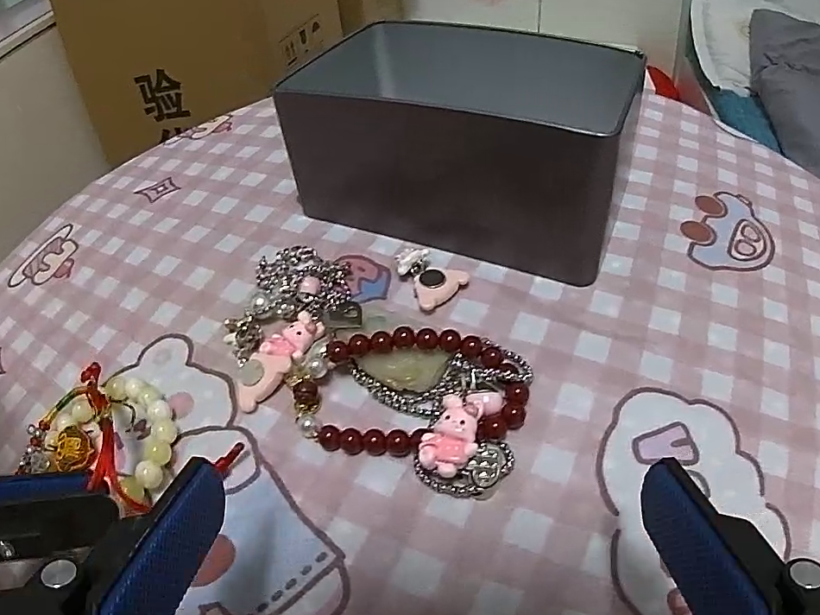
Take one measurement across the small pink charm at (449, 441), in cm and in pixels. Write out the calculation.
Actual span ≈ 2.3 cm
Edges: (434, 471), (472, 401)
Span in the image = √((472 - 434)² + (471 - 401)²) = 80 px
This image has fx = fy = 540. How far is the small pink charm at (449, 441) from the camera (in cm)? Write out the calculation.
Distance = focal length × actual span / span in the image = 540 × 2.3 / 80 = 15.5 cm
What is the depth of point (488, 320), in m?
0.20
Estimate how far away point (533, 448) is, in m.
0.16
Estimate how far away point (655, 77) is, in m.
1.17
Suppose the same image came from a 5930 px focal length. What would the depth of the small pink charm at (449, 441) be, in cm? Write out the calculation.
Distance = focal length × actual span / span in the image = 5930 × 2.3 / 80 = 170.5 cm
